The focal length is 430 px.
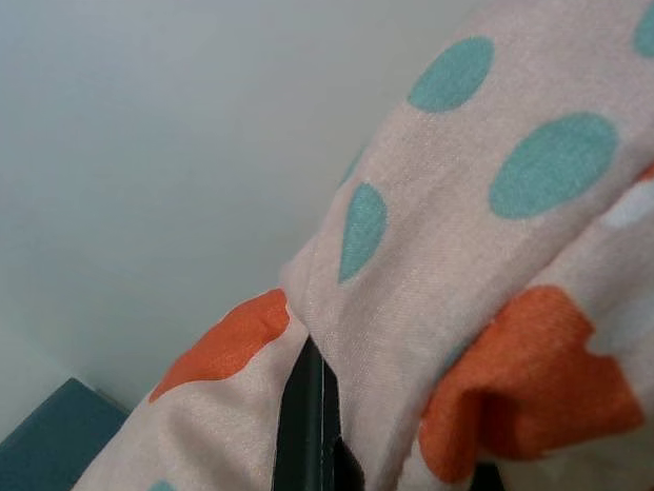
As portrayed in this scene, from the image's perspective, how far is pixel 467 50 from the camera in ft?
0.222

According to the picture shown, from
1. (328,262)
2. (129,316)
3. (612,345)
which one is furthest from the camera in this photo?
(129,316)

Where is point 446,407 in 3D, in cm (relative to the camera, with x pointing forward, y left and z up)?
(5.9, -1.6, -2.2)

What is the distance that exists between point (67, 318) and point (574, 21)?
101.2 cm

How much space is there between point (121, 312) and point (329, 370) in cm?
87.2

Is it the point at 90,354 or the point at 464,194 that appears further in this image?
the point at 90,354

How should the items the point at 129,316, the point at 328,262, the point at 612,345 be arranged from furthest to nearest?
the point at 129,316 → the point at 328,262 → the point at 612,345

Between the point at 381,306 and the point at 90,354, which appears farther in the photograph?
the point at 90,354

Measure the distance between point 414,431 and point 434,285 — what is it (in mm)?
22

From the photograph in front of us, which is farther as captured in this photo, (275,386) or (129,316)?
(129,316)

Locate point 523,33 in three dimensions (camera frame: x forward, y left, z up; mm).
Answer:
(65, -30, 32)

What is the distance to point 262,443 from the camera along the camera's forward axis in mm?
89

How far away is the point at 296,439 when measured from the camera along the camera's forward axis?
7.2 cm

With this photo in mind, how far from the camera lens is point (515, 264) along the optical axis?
0.060 metres

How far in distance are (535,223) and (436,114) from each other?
0.024 metres

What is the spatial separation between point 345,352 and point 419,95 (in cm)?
4.5

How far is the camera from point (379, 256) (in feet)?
0.225

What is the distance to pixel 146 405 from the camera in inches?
4.54

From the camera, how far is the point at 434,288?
66 millimetres

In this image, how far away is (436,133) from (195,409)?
82 millimetres

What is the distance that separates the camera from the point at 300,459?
0.224ft

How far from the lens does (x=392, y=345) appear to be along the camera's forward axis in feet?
0.224

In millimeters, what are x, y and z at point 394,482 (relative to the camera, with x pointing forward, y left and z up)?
(68, -11, -38)
